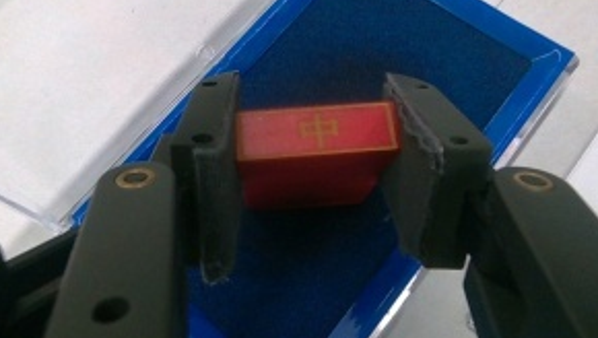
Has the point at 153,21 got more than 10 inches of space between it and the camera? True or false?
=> False.
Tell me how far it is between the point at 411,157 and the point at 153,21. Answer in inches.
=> 4.5 inches.
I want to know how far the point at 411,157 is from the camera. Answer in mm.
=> 92 millimetres.
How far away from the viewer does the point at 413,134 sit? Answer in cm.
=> 9.1 centimetres.
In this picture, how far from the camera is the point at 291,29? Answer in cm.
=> 14.1 centimetres.
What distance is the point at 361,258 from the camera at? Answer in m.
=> 0.120 metres.
